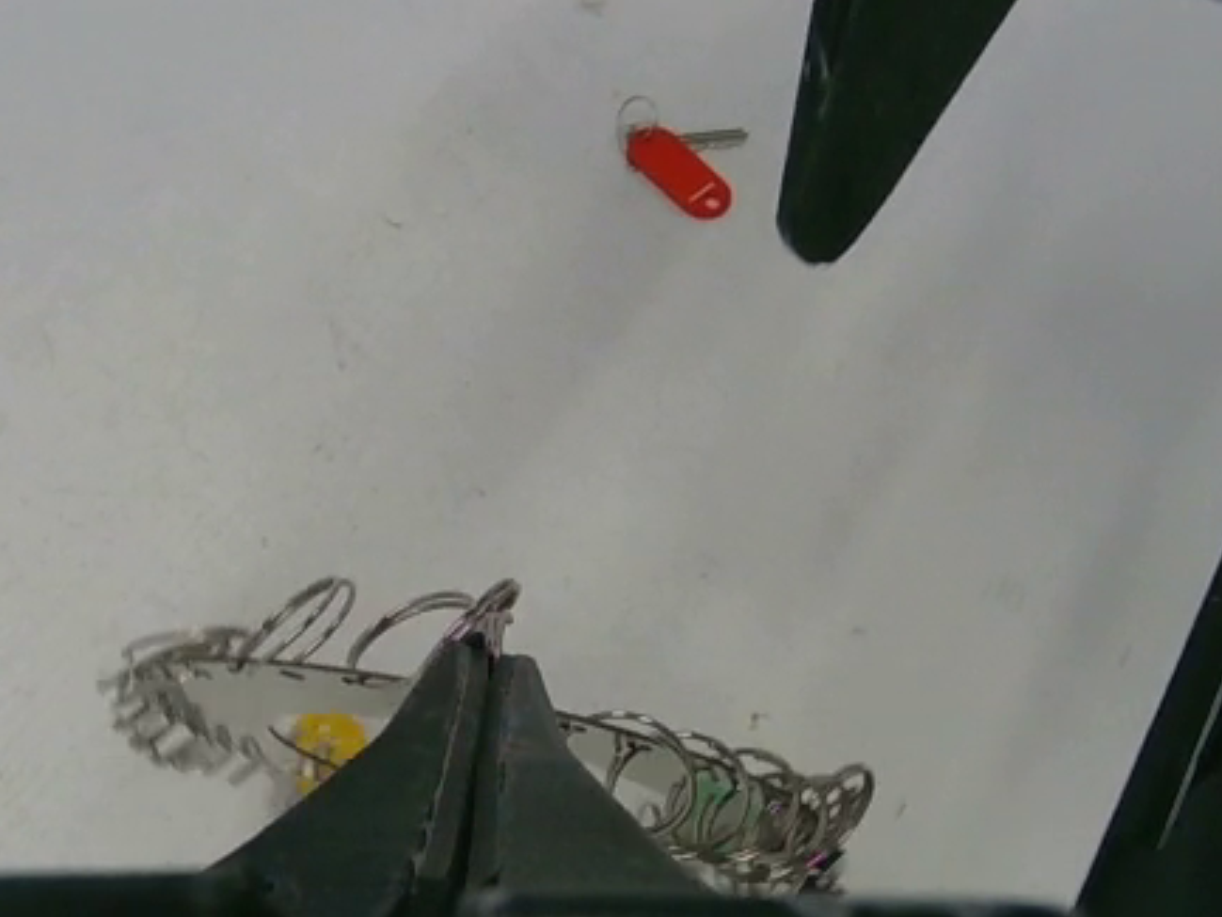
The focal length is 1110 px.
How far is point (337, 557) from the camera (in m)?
0.356
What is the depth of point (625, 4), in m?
0.470
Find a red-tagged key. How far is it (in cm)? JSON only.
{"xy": [661, 153], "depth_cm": 43.1}
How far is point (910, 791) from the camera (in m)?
0.337
